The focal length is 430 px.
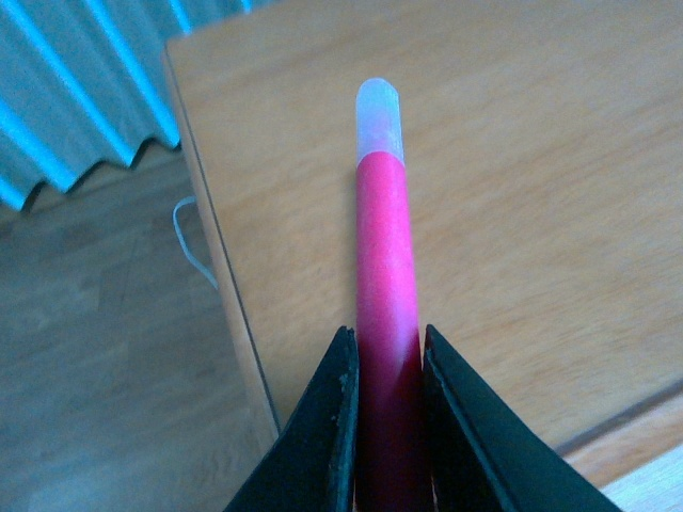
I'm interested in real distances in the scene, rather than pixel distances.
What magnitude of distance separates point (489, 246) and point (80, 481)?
2.572 ft

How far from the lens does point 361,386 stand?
0.090m

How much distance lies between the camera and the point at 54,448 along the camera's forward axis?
717 mm

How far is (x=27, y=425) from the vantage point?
0.756 metres

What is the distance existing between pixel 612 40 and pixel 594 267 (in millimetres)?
163

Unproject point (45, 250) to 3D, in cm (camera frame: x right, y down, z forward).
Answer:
(-72.3, -3.0, 103.1)

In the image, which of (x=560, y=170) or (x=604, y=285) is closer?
(x=604, y=285)

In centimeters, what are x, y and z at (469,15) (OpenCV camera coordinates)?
(8.9, -17.2, 29.5)

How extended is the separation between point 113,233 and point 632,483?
111.3cm

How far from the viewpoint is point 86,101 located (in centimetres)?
100.9

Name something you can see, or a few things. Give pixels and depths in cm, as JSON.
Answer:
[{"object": "pink marker", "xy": [383, 277], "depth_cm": 10.4}]

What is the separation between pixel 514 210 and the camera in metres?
0.168

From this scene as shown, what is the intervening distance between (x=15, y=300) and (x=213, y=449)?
63.9 centimetres

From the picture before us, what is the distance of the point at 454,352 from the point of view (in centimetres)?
9.1

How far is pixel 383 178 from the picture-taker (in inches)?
4.86

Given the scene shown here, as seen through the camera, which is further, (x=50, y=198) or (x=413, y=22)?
(x=50, y=198)

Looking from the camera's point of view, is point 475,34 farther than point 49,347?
No

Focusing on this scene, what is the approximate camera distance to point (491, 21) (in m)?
0.281
